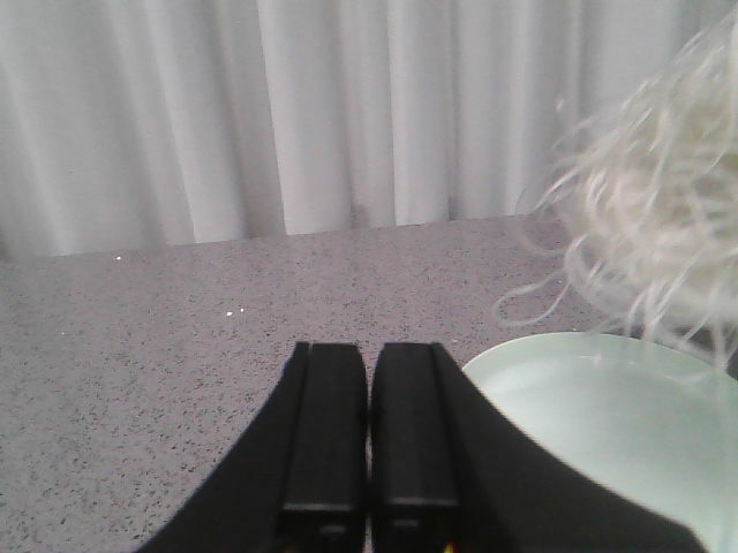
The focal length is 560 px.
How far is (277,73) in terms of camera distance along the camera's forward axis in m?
0.61

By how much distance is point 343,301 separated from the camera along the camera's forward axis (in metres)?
0.53

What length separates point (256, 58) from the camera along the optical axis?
63.4 cm

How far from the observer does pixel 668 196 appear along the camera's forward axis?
26.3 cm

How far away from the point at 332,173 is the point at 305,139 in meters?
0.05

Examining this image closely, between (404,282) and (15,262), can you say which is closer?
(404,282)

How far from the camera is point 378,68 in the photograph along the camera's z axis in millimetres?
629

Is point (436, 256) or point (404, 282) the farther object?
point (436, 256)

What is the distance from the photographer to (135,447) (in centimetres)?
36.9

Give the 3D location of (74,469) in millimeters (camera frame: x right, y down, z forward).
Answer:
(-185, 137, 356)

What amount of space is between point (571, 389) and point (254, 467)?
1.128 feet

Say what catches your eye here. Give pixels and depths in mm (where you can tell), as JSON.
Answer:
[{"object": "fuzzy noodle strands", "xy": [657, 196]}, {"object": "plate", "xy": [611, 403], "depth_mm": 361}]

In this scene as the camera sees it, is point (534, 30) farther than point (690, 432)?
Yes

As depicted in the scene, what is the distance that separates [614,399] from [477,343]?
10.8cm

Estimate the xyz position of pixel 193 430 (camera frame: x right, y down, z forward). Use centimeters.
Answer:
(-11.8, 12.0, 38.0)

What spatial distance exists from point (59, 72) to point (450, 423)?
672mm

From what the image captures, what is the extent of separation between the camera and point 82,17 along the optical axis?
60.4cm

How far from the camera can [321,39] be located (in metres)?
0.61
